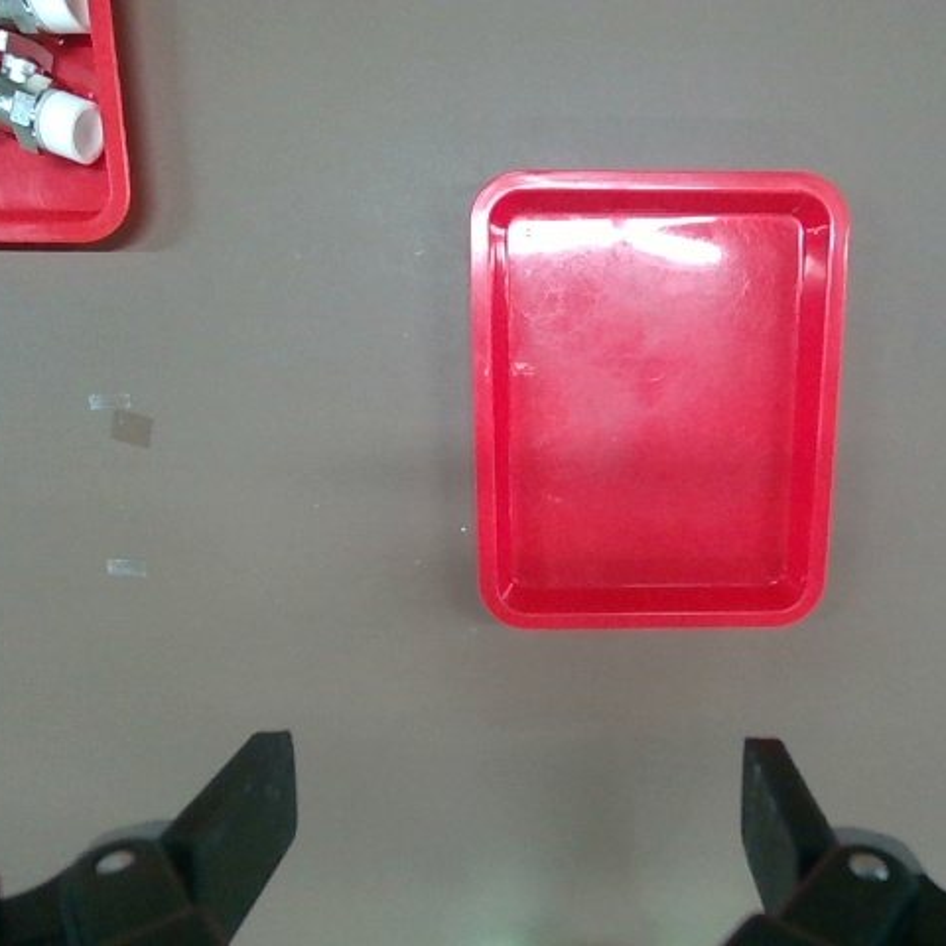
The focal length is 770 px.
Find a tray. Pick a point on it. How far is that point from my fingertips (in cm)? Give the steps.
Where the fingertips would meet: at (526, 754), depth ≈ 16.4 cm
Tray: at (491, 395), depth ≈ 55.0 cm
Forward = object depth − fingertip depth = 55.0 − 16.4 = 38.6 cm
Right of the fingertips ≈ -5.0 cm
Down from the fingertips ≈ -11.8 cm
Distance = √(forward² + right² + down²) = √(38.6² + (-5.0)² + (-11.8)²) = 40.7 cm
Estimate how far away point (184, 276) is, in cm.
55.2
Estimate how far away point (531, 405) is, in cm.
57.7
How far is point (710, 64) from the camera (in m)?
0.531
